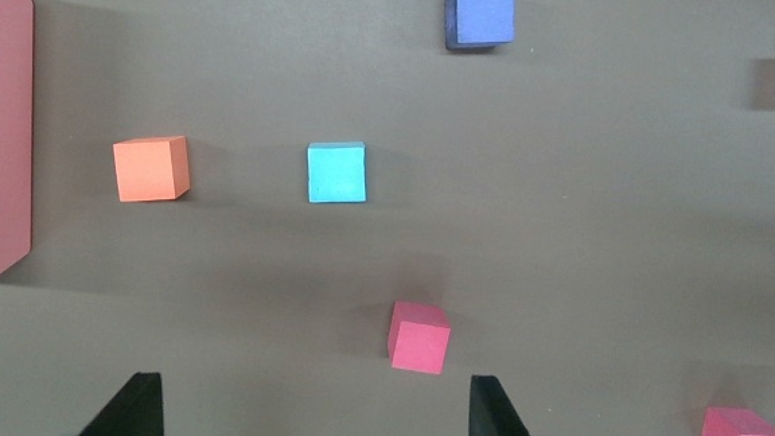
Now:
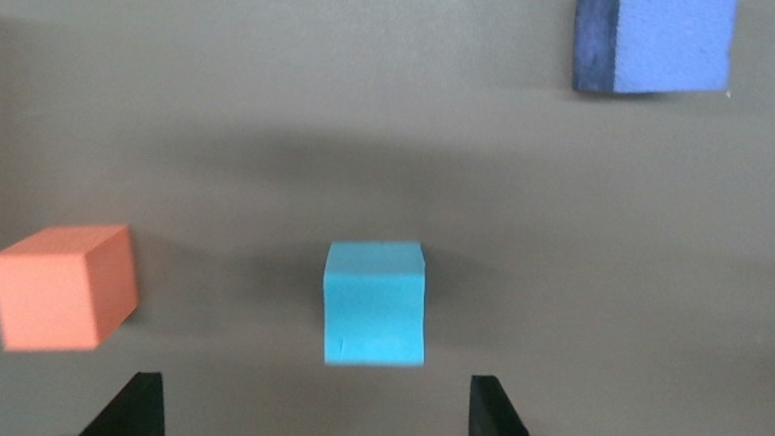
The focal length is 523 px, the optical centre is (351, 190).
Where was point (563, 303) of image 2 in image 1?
[449, 178]
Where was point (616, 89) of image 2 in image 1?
[459, 42]
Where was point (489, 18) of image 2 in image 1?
[397, 8]
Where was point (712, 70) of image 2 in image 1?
[506, 31]
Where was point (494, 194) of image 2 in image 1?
[405, 111]
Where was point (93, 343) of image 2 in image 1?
[173, 195]
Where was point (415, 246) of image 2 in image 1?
[358, 141]
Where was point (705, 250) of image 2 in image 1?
[529, 143]
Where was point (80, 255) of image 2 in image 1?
[166, 142]
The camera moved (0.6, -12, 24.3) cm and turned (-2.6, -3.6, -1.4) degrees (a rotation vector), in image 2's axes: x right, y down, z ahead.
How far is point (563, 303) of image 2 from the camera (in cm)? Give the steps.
Match in image 1: (449, 178)
Lens distortion: small
Corrected for the turn = (449, 178) rotated by (2.6, 3.6, 1.4) degrees = (484, 157)
Shift in y = 157 - 303 = -146 px
Pixels from centre = 157 - 190 = -33 px
Depth = (focal length · move down - pixels from centre · move ahead) / shift = (523 · (-12) - (-33) · 24.3) / (-146) = (-6276 - (-801.9)) / (-146) = -5474.1 / (-146) = 37.5 cm
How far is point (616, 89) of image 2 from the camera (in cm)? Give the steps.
Match in image 1: (459, 42)
Lens distortion: small
Corrected for the turn = (459, 42) rotated by (2.6, 3.6, 1.4) degrees = (500, 17)
Shift in x = 500 - 616 = -116 px
Pixels from centre = 500 - 351 = 149 px
Depth = (focal length · move right - pixels from centre · move ahead) / shift = (523 · 0.6 - 149 · 24.3) / (-116) = (313.8 - 3620.7) / (-116) = -3306.9 / (-116) = 28.5 cm
